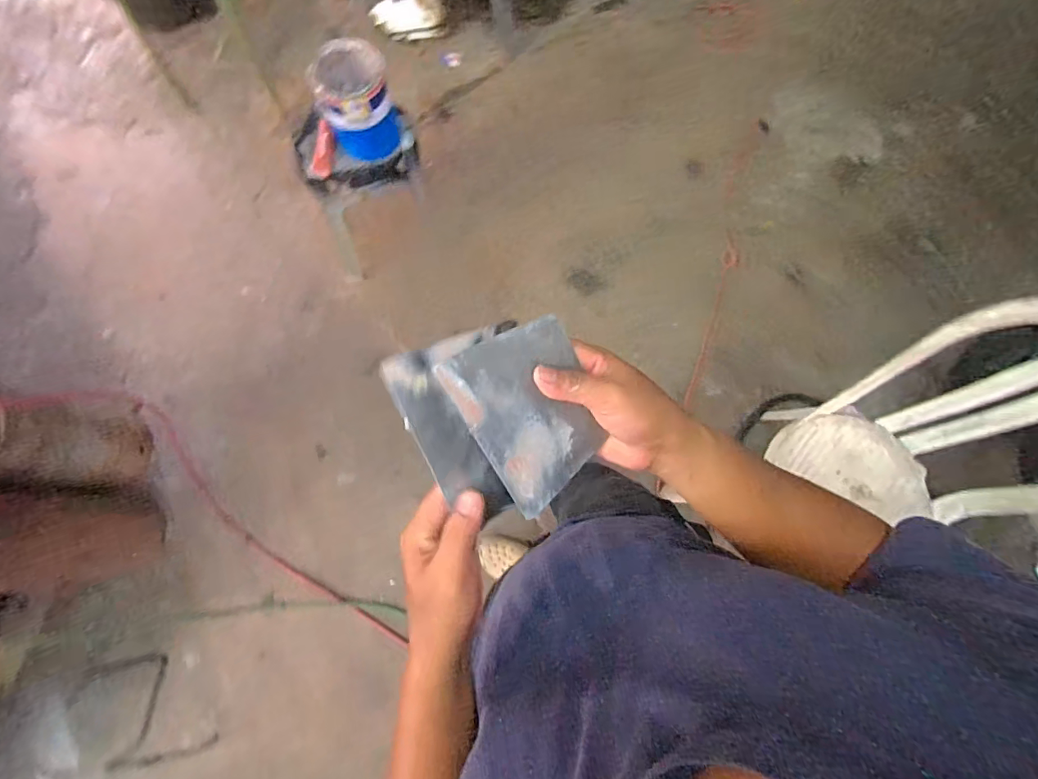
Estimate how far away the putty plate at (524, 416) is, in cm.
35.2
